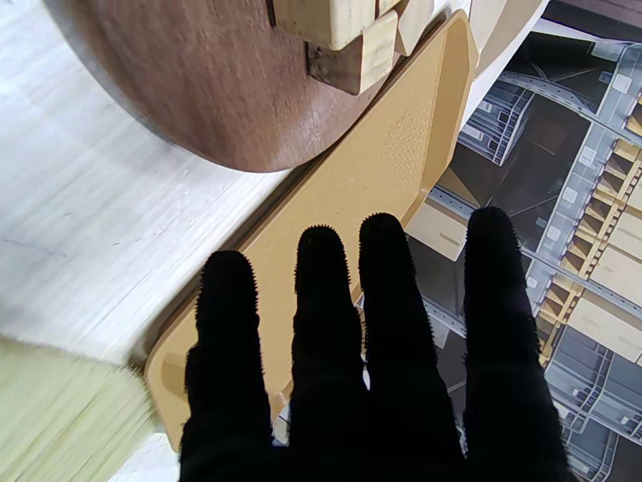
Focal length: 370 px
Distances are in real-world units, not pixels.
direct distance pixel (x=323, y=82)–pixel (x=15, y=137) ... 0.112 metres
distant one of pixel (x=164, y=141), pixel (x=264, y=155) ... pixel (x=264, y=155)
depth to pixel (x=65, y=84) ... 0.107 metres
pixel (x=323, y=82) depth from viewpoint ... 0.165 metres
